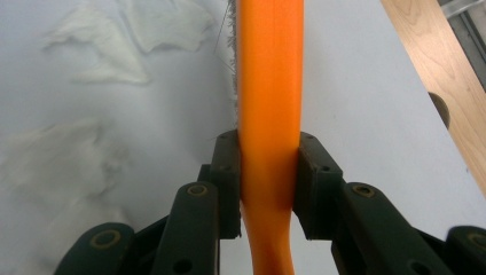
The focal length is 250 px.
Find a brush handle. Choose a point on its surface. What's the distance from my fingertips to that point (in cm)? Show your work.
Where the fingertips would meet: at (262, 151), depth ≈ 11.2 cm
Brush handle: at (268, 20), depth ≈ 7.9 cm
Forward = object depth − fingertip depth = 7.9 − 11.2 = -3.3 cm
Right of the fingertips ≈ 0.0 cm
Down from the fingertips ≈ -4.4 cm
Total distance = √(forward² + right² + down²) = √((-3.3)² + 0.0² + (-4.4)²) = 5.5 cm
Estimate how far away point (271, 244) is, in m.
0.096
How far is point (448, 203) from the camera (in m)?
0.222
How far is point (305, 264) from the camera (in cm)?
18.0
